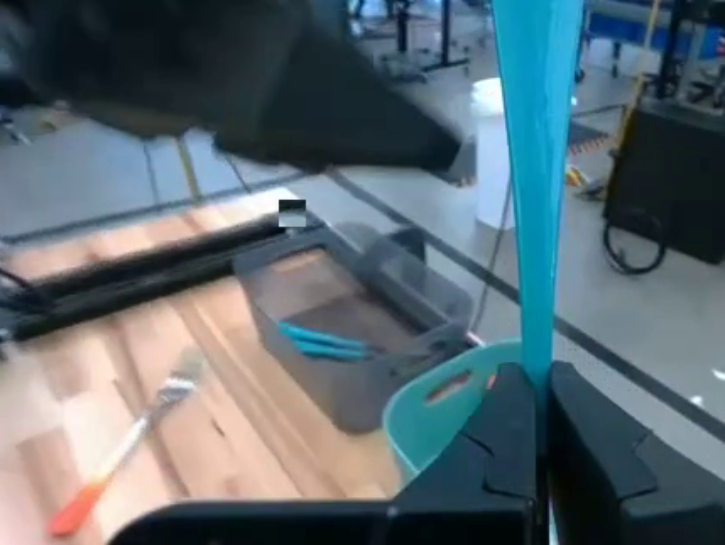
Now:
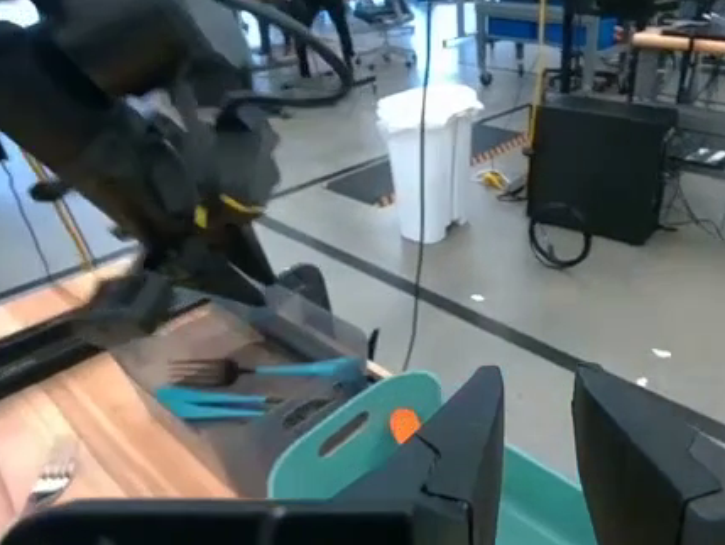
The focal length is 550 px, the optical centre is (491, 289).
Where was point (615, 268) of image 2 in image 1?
[686, 283]
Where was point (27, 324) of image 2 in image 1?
[159, 244]
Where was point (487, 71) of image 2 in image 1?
[580, 68]
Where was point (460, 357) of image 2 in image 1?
hidden
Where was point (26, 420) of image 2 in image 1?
[157, 328]
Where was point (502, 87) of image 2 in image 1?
[594, 85]
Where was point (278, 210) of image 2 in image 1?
[362, 177]
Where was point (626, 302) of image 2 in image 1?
[691, 318]
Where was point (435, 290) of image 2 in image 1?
[501, 276]
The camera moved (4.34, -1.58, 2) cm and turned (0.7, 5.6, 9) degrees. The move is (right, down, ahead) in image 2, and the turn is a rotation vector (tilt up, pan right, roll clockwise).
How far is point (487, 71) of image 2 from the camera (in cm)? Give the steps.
Same point in image 1: (580, 68)
Lens distortion: small
Without the rotation = (580, 68) rotated by (-0.7, -5.6, -9) degrees = (491, 71)
Shift in x = 491 - 487 = 4 px, too small to triangulate
Estimated depth: about 464.7 cm
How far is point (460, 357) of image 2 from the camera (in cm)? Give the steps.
Same point in image 1: hidden, so can't triangulate
Estimated depth: about 183.0 cm
